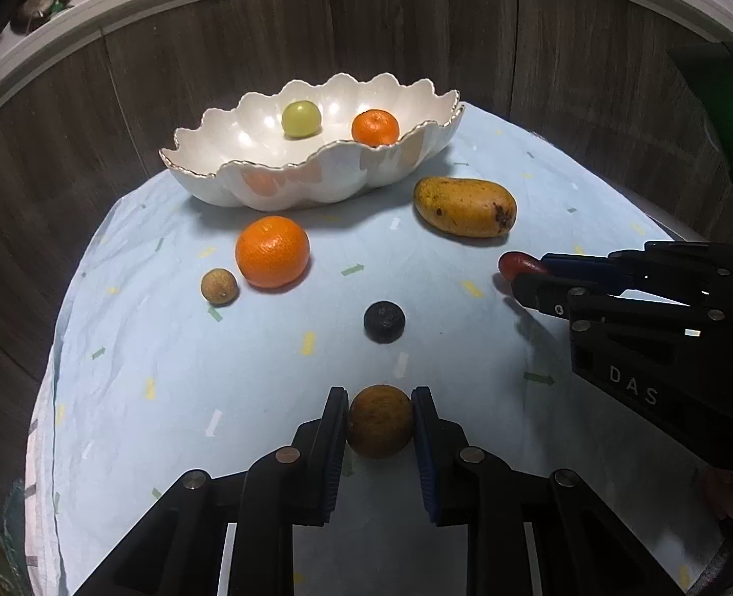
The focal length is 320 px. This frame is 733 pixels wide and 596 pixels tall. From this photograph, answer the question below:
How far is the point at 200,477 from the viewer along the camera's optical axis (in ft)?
0.209

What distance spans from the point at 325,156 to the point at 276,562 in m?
0.180

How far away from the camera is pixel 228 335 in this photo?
16.3 cm

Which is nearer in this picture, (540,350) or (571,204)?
(540,350)

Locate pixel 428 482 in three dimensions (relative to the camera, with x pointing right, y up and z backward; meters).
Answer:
(0.017, -0.050, -0.074)

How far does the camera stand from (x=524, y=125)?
15.95 inches

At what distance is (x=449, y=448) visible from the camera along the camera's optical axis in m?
0.079

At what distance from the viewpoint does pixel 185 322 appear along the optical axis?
17.2 centimetres

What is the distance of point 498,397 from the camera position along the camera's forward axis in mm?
128

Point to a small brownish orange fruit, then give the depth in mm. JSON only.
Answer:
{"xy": [379, 421], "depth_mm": 99}

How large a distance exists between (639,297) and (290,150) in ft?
1.154

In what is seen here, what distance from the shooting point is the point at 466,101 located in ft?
1.450

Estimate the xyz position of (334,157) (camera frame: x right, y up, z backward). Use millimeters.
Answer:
(-19, 81, -168)

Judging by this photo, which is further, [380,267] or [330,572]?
[380,267]

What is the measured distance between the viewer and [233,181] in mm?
173

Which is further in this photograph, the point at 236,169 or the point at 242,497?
the point at 236,169

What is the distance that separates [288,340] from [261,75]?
53.3 cm

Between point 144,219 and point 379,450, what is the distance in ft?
1.057
